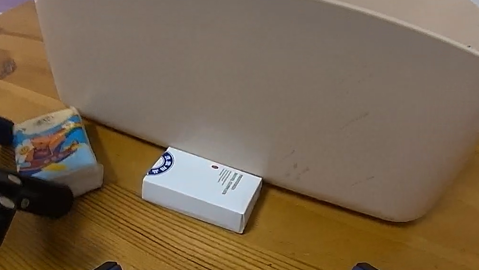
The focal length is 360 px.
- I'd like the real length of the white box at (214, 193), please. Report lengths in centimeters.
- About 6.0 centimeters
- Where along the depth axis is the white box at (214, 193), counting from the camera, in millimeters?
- About 183 millimeters
